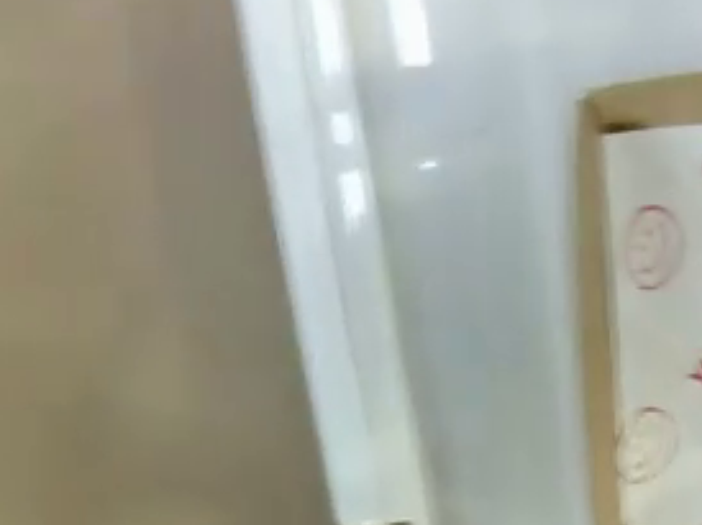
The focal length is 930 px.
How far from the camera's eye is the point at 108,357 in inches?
8.55

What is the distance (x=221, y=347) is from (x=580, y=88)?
99 mm

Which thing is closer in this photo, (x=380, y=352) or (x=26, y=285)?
(x=380, y=352)

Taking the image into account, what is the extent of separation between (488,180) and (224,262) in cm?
6.2

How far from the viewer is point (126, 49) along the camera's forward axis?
203 mm

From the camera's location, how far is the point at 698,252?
0.189 meters

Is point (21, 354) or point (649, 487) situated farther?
point (21, 354)

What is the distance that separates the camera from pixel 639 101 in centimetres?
17.0

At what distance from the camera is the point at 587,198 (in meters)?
0.178

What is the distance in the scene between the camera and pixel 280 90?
17.4 centimetres

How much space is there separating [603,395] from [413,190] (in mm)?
59

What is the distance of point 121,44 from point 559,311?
0.113m

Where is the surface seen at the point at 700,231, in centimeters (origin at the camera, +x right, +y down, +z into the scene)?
(7.4, -0.8, 18.8)

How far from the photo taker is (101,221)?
21.1 centimetres

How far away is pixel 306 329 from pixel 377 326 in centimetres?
1.4

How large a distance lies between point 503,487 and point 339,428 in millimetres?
43

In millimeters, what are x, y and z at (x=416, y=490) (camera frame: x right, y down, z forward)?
(13, 47, 190)

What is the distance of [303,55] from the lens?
6.84 inches

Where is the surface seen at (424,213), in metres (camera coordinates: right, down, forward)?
(0.015, -0.010, 0.193)

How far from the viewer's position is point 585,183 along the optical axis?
17.7 centimetres

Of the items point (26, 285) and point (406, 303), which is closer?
point (406, 303)
